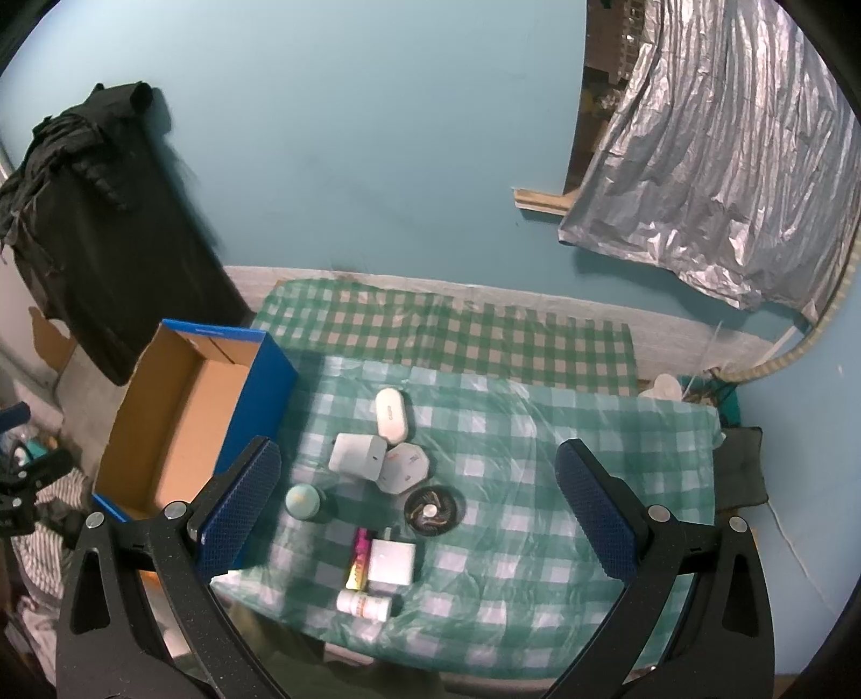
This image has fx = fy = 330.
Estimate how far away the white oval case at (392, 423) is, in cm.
42.1
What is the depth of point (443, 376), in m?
0.45
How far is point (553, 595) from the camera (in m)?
0.28
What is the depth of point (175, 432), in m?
0.43
